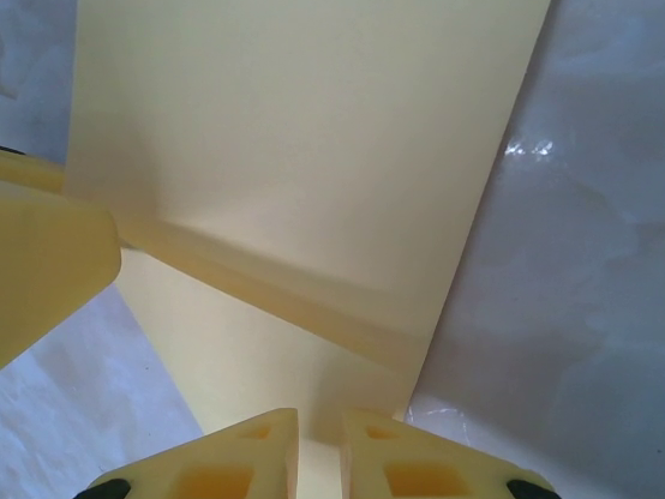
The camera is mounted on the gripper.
the spot at <497, 67> camera depth: 8.4 centimetres
the spot at <502, 121> distance from lens: 8.6 centimetres
the spot at <181, 320> z distance from camera: 13.8 centimetres
